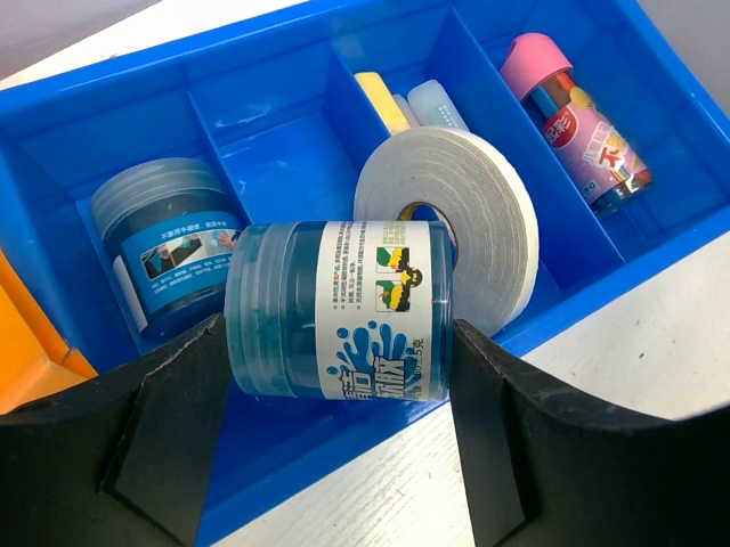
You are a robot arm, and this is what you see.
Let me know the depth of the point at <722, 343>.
approx. 0.30 m

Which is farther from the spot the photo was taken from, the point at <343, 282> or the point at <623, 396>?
the point at <623, 396>

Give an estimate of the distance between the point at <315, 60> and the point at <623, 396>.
approx. 0.28 m

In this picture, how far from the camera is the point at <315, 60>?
approx. 0.27 m

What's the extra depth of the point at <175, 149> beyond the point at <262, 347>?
approx. 0.13 m

